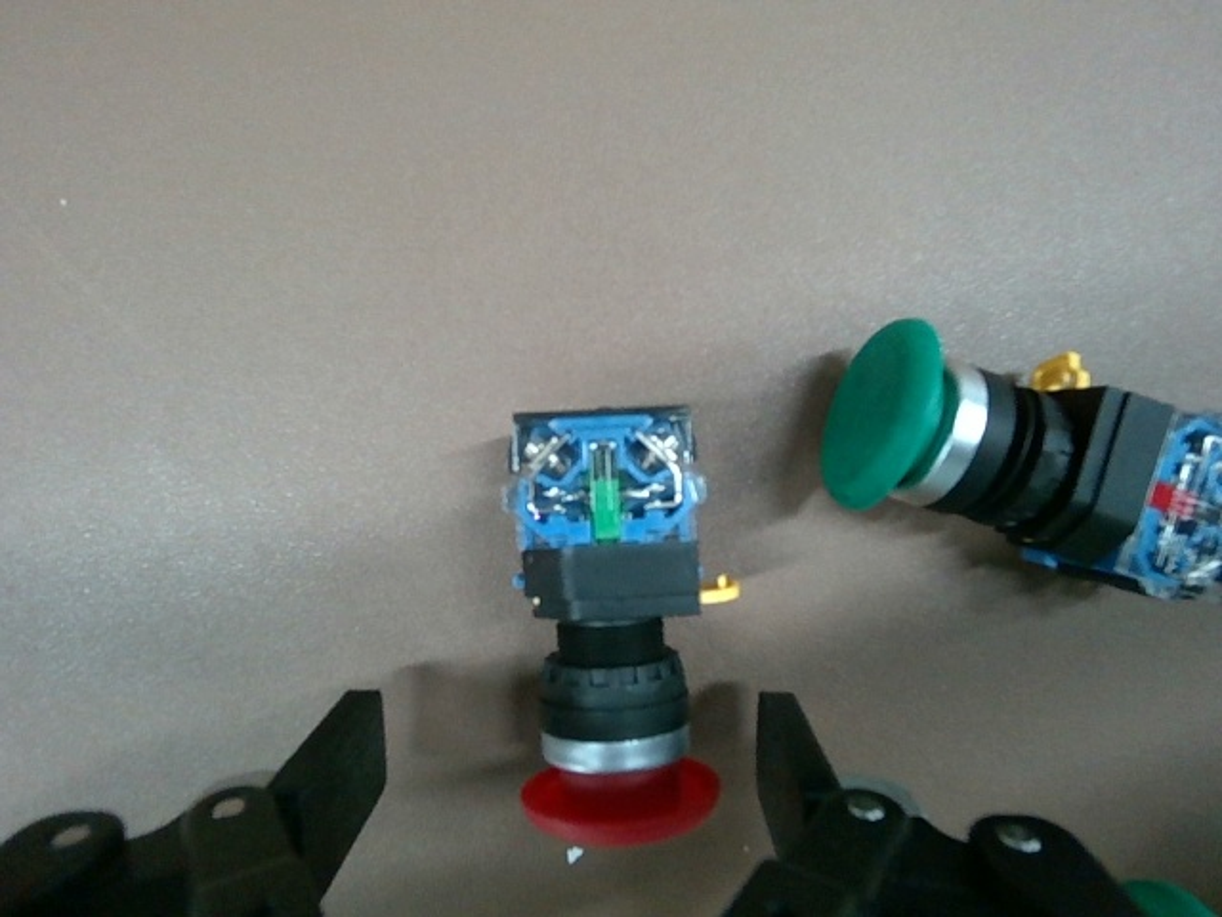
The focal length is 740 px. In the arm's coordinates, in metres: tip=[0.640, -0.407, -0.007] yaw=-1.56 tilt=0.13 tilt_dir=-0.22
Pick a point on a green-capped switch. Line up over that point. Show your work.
Green-capped switch: pixel (993, 449)
Where the gripper would land: (570, 746)
Error right in the image: about 0.079 m
Error up in the image: about 0.062 m
Image right, in the arm's axes = (cos(yaw), sin(yaw)) = (cos(-1.56), sin(-1.56)) = (0.011, -1.000)
Image up, in the arm's axes = (-sin(yaw), cos(yaw)) = (1.000, 0.011)
Move = error right * image right + error up * image up = 0.079 * (0.011, -1.000) + 0.062 * (1.000, 0.011) = (0.063, -0.078) m
New position = tip + move = (0.640, -0.407) + (0.063, -0.078) = (0.703, -0.485) m
Distance to move = sqrt(0.063^2 + (-0.078)^2) = 0.100 m
Lined up before the move (within 0.02 m)? 0.100 >= 0.02, so no
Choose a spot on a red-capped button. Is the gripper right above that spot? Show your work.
Red-capped button: pixel (608, 652)
Where the gripper would land: (570, 746)
Error right in the image: about 0.008 m
Error up in the image: about 0.027 m
Image right, in the arm's axes = (cos(yaw), sin(yaw)) = (cos(-1.56), sin(-1.56)) = (0.011, -1.000)
Image up, in the arm's axes = (-sin(yaw), cos(yaw)) = (1.000, 0.011)
Move = error right * image right + error up * image up = 0.008 * (0.011, -1.000) + 0.027 * (1.000, 0.011) = (0.027, -0.008) m
New position = tip + move = (0.640, -0.407) + (0.027, -0.008) = (0.667, -0.415) m
Distance to move = sqrt(0.027^2 + (-0.008)^2) = 0.028 m
Lined up (within 0.02 m)? 0.028 >= 0.02, so no
